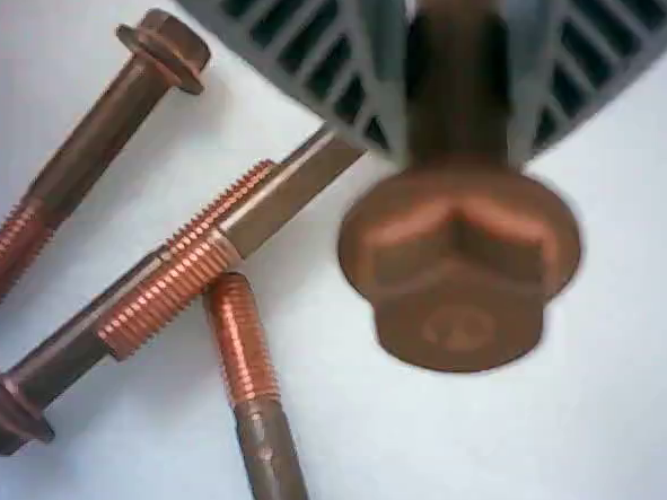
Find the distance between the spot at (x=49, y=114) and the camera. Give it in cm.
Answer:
Roughly 19.1 centimeters
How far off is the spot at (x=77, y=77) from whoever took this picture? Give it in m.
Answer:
Roughly 0.187 meters
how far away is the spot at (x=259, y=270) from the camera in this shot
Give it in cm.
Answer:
Roughly 21.6 centimeters
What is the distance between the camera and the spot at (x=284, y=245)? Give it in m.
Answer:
Roughly 0.214 meters
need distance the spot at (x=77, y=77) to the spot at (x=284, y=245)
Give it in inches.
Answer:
Roughly 4.0 inches
